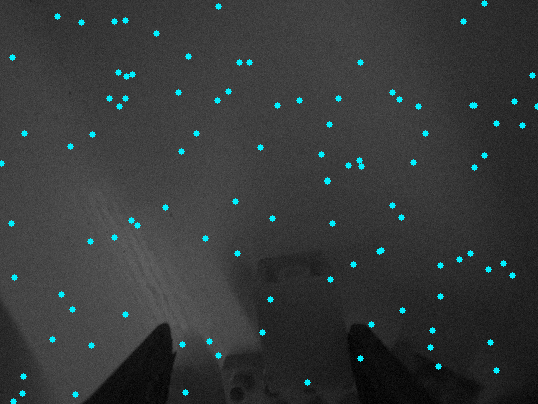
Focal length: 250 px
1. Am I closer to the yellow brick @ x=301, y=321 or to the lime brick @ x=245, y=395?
the yellow brick
